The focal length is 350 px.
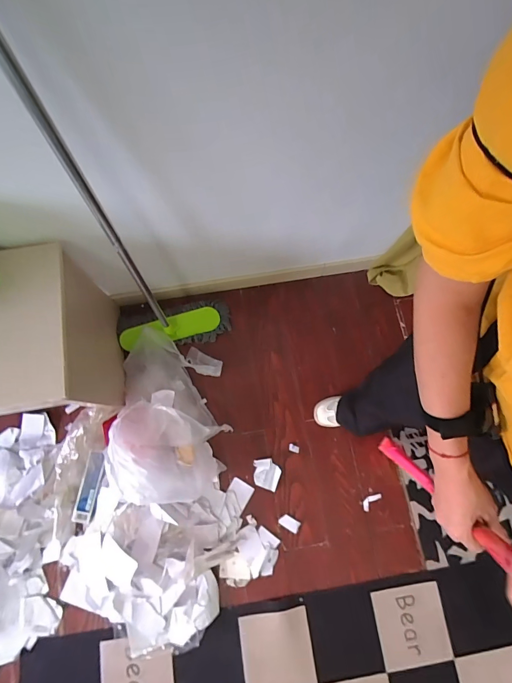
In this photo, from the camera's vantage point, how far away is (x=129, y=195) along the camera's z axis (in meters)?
0.891

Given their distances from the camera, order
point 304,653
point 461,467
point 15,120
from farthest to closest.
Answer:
point 304,653, point 15,120, point 461,467

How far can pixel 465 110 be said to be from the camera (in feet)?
2.734

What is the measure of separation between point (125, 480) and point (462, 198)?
3.569 ft

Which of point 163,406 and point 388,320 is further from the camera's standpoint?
point 388,320

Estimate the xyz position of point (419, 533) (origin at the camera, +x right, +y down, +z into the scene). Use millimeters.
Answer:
(558, 656, 1181)

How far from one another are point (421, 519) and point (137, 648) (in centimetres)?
100.4

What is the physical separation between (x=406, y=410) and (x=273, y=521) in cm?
69.5

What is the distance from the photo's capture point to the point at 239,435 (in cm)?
123.0

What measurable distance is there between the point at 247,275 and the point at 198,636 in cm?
118.4

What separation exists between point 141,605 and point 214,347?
2.824 ft

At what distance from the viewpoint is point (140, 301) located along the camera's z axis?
1330 mm

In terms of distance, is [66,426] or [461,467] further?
[66,426]

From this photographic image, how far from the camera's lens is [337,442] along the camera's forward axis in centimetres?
122.4

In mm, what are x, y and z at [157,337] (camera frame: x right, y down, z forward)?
(-357, -15, 1249)

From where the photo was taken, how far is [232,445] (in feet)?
4.000

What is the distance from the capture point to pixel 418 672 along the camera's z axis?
3.580 feet

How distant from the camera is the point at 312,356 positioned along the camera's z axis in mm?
1296

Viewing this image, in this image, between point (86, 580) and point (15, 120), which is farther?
point (86, 580)

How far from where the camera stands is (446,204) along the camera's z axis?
257 millimetres

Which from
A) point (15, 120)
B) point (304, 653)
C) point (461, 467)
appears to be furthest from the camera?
point (304, 653)

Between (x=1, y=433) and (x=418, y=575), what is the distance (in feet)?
4.963

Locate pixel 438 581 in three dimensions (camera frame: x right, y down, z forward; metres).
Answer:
(0.605, 0.794, 1.145)
